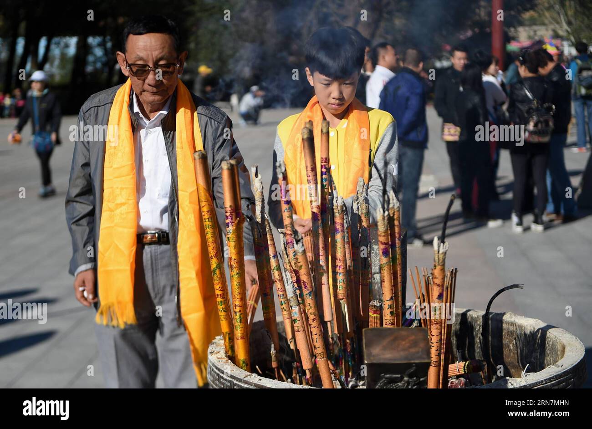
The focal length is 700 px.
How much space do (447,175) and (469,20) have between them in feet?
8.67

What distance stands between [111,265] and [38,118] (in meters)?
6.93

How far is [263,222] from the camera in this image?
177 cm

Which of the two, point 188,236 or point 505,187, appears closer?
point 188,236

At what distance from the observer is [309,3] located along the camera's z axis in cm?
527

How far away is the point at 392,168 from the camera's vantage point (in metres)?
2.08

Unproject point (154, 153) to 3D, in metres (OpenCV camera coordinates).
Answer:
(-0.48, -0.21, 2.38)

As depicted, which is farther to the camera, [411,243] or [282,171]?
[411,243]

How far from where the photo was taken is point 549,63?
620 centimetres

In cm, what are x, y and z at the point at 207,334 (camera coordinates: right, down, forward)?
(-32, 44, 256)

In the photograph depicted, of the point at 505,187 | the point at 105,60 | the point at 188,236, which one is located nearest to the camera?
the point at 188,236

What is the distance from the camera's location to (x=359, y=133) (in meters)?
2.07

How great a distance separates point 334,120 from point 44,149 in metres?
7.73

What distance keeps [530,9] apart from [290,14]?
268 cm

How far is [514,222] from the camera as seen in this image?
6602 mm

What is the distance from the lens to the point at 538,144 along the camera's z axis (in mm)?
6406

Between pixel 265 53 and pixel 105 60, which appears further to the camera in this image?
pixel 105 60

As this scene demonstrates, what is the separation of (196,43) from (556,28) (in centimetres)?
2468

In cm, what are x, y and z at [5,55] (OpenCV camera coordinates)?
(-1756, -961, 4234)

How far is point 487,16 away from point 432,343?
23.8ft

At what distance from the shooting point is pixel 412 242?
6230mm

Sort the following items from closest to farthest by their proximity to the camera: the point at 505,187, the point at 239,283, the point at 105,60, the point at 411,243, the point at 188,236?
1. the point at 239,283
2. the point at 188,236
3. the point at 411,243
4. the point at 505,187
5. the point at 105,60

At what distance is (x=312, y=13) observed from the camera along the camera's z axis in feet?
17.1
